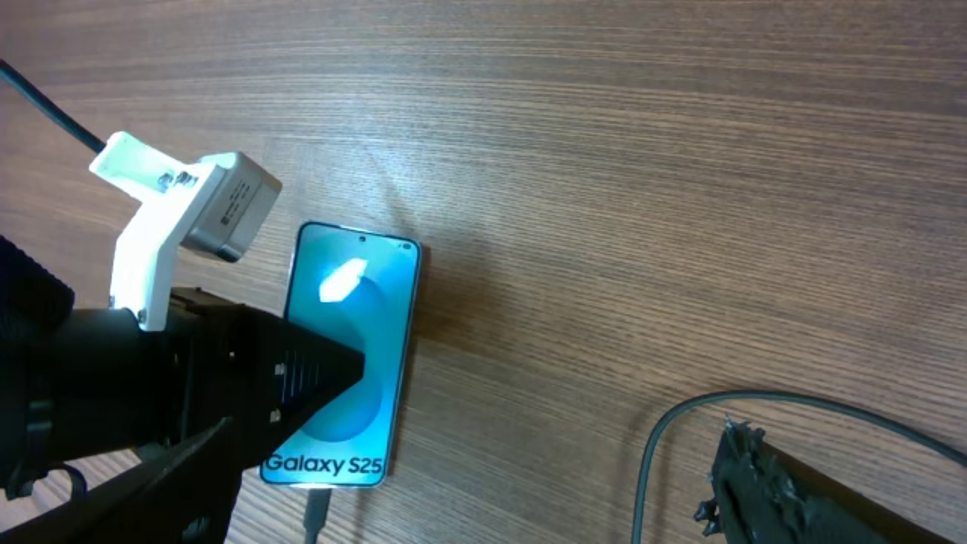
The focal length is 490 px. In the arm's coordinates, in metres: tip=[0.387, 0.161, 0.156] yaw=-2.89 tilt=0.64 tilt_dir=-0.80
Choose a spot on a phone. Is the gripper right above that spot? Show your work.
Phone: at (351, 299)
Going straight down, the gripper lands at: (592, 376)
Gap right in the picture ~ -0.123 m
Gap up in the picture ~ 0.038 m
Picture right, in the arm's axes = (cos(yaw), sin(yaw)) = (cos(-2.89), sin(-2.89)) = (-0.969, -0.249)
Picture up, in the arm's axes = (-sin(yaw), cos(yaw)) = (0.249, -0.969)
Move = gap right * picture right + gap up * picture up = -0.123 * (-0.969, -0.249) + 0.038 * (0.249, -0.969) = (0.129, -0.006) m
New position = tip + move = (0.387, 0.161) + (0.129, -0.006) = (0.516, 0.155) m
Distance to move = sqrt(0.129**2 + (-0.006)**2) = 0.129 m
Lined up (within 0.02 m)? 0.129 >= 0.02, so no
